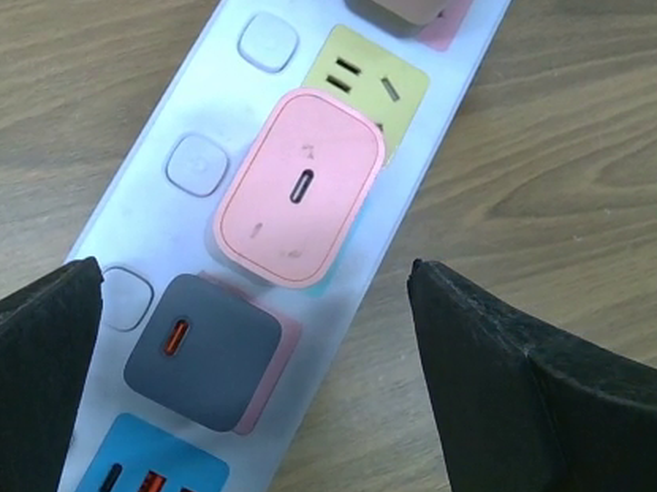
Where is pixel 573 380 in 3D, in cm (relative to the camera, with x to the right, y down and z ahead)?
(3.0, 1.6, 8.0)

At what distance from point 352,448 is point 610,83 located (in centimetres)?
16.3

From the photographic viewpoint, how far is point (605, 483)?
68 millimetres

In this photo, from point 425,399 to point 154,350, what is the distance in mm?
109

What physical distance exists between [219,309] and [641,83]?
0.192 metres

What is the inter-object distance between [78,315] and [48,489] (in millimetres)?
36

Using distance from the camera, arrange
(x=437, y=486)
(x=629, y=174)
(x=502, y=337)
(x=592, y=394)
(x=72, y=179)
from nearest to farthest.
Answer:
(x=592, y=394), (x=502, y=337), (x=72, y=179), (x=437, y=486), (x=629, y=174)

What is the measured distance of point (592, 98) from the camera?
0.233m

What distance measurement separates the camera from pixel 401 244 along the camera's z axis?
0.213 meters

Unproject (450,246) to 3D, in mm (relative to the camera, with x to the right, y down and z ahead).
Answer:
(41, 0, 217)

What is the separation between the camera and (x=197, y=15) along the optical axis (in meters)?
0.200

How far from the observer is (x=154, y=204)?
6.50 inches

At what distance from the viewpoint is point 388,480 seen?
0.678ft

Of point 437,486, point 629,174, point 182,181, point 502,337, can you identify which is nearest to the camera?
point 502,337

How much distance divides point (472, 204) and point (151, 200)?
0.112 metres

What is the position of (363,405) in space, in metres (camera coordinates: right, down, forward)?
(0.011, 0.052, 0.206)

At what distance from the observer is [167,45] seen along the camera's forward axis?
0.198m

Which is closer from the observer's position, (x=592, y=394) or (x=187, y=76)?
(x=592, y=394)

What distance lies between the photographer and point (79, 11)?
0.192 m

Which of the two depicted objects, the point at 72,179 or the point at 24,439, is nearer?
the point at 24,439

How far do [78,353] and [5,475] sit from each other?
0.125 feet

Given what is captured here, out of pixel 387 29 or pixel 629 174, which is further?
pixel 629 174

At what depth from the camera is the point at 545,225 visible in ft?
0.740
